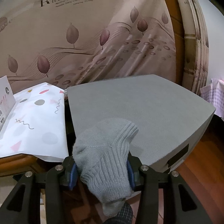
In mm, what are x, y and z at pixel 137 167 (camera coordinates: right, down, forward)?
(22, 45, 78)

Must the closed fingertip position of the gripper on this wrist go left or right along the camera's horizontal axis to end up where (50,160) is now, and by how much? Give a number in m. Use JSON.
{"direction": "left", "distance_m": 0.086}

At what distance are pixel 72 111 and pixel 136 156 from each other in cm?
18.5

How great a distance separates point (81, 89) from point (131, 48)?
1.082 feet

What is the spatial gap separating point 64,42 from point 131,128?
16.66 inches

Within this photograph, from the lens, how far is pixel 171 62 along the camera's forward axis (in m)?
0.525

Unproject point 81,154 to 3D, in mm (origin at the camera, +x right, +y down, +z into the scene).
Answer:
(-26, 37, 85)

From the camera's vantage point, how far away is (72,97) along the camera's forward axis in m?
0.318

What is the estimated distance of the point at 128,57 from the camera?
18.86 inches

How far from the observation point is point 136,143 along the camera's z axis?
0.166m

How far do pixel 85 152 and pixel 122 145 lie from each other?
3.4 cm

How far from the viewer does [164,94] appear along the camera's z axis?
1.064 ft

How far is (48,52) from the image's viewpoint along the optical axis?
1.070ft

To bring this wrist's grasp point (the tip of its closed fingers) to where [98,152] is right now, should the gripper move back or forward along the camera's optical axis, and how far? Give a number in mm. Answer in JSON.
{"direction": "back", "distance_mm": 42}

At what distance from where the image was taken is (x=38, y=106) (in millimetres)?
224

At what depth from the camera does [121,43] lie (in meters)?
0.408

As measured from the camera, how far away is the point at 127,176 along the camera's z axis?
0.072 meters

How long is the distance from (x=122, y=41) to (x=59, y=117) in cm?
41.9

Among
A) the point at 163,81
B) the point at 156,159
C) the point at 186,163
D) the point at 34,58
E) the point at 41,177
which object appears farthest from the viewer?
the point at 186,163

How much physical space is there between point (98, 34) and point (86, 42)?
64 mm

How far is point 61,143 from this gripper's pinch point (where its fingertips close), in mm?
89

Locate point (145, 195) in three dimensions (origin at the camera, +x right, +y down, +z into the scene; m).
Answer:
(0.022, 0.049, 0.047)

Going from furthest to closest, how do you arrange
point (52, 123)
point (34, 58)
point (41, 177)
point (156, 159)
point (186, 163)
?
1. point (186, 163)
2. point (34, 58)
3. point (52, 123)
4. point (156, 159)
5. point (41, 177)

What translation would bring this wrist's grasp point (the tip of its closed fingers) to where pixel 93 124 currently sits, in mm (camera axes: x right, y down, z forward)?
(-26, -20, 80)

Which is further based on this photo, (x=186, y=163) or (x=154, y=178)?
(x=186, y=163)

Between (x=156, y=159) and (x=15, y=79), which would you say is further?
(x=15, y=79)

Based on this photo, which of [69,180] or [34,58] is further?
[34,58]
